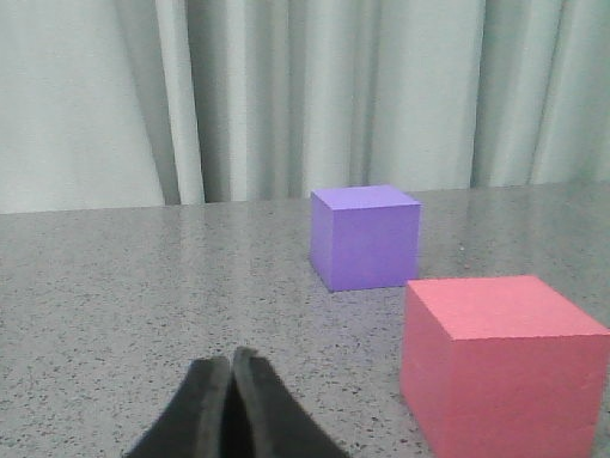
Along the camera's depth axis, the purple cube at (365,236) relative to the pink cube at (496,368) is farther.
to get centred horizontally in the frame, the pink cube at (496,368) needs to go left.
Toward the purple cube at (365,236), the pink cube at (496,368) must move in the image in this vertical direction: up.
